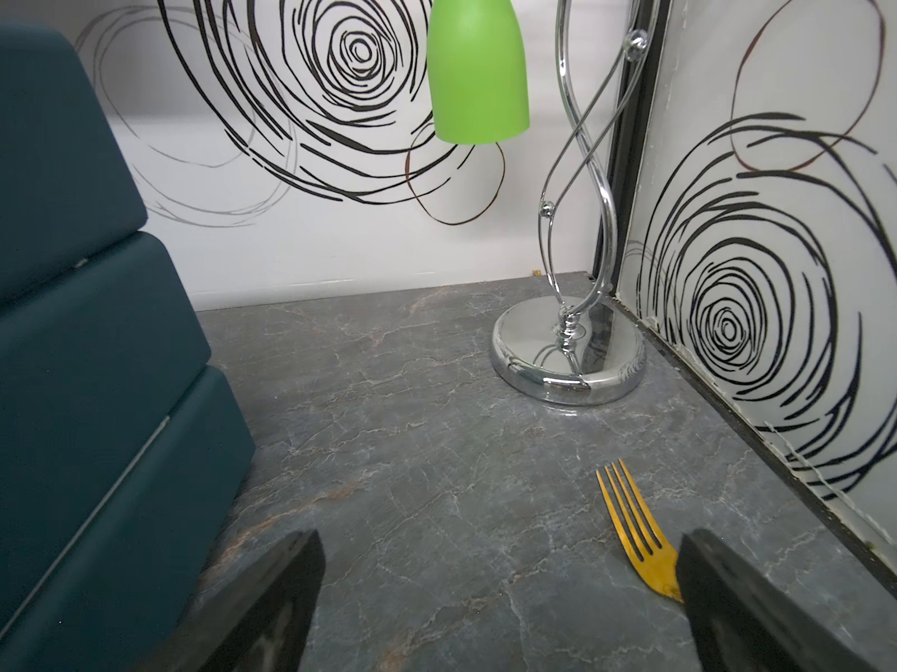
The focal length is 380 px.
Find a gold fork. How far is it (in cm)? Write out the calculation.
Pixel: (637, 523)
Edge pixels: (622, 546), (658, 525)
Size in pixels = sqrt((658 - 622)^2 + (546 - 525)^2) = 42 px
True size ≈ 2.5 cm
Distance from the camera = focal length * true size / size in pixels = 380 * 2.5 / 42 = 22.6 cm
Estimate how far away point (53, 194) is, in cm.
13.7
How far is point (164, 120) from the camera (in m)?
0.388
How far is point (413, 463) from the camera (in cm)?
26.2
